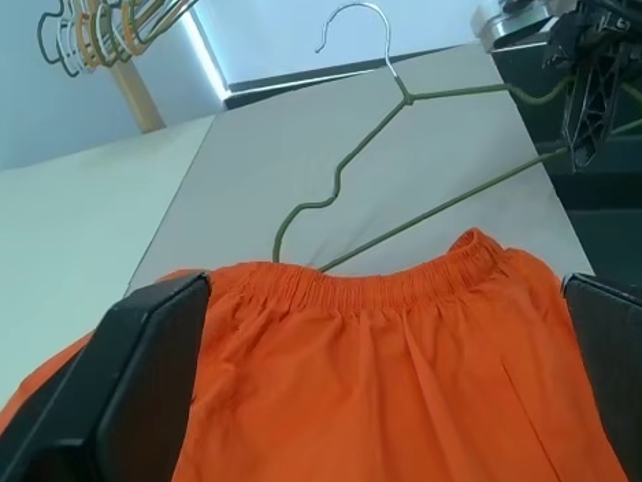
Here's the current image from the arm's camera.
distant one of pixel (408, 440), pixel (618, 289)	pixel (408, 440)
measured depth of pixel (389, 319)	35 cm
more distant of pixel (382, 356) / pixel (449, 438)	pixel (382, 356)
